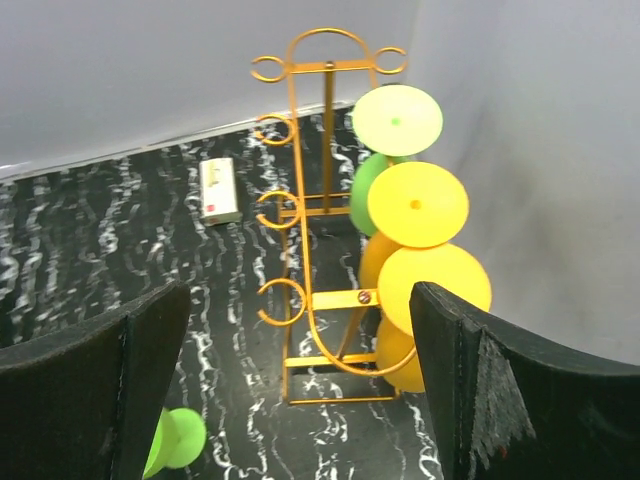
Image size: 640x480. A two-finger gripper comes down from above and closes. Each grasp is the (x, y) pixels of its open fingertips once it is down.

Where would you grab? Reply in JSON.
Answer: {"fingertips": [[200, 197], [243, 190]]}

